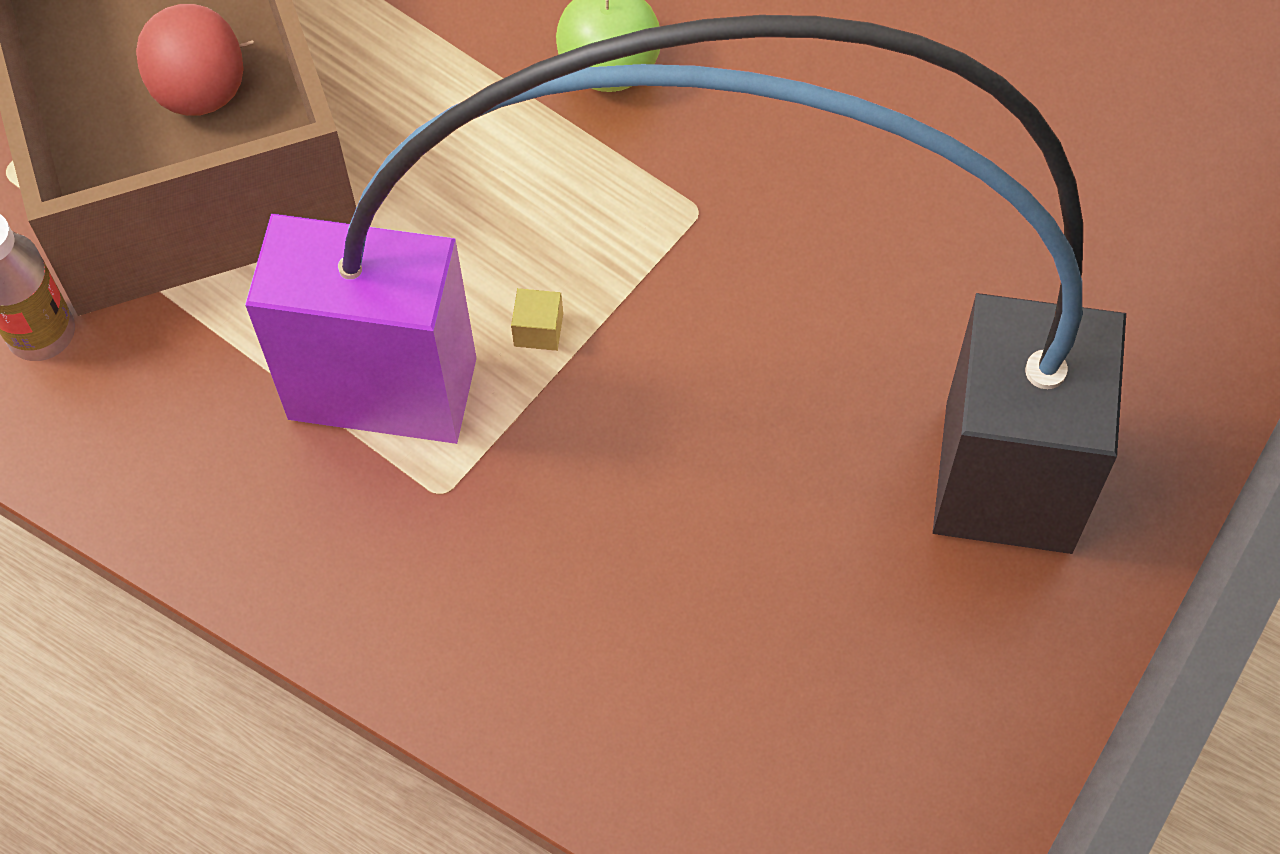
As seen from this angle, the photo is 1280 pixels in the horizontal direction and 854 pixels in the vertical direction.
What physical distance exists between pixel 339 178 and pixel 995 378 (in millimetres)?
456

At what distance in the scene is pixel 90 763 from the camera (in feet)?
6.16

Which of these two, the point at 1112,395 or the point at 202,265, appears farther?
the point at 202,265

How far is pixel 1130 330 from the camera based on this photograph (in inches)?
53.66

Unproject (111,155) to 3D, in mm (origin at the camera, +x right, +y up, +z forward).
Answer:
(-372, 191, 1430)

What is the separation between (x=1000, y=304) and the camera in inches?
47.33

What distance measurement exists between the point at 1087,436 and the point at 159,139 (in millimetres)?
688

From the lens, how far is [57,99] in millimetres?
1452

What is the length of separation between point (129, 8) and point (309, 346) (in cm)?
39.9

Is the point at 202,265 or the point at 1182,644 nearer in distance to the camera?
the point at 1182,644

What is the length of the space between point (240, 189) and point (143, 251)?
0.08 metres

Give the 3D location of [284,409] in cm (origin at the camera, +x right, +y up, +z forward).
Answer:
(-23.2, 1.1, 132.3)

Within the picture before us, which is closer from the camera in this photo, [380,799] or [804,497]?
[804,497]

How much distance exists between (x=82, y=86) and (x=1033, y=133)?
29.11 inches

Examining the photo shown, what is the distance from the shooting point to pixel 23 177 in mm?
1283

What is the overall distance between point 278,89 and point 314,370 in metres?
0.29

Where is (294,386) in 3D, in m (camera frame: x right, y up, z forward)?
(-0.219, 0.026, 1.289)

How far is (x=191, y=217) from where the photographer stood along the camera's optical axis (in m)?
1.32

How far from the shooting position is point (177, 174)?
50.48 inches

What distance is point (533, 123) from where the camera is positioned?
4.728ft

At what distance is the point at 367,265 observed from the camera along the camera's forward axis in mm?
1210

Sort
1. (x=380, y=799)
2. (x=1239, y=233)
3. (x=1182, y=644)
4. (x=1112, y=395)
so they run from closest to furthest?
(x=1182, y=644) → (x=1112, y=395) → (x=1239, y=233) → (x=380, y=799)

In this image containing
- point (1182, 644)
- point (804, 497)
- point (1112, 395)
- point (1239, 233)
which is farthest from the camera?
point (1239, 233)
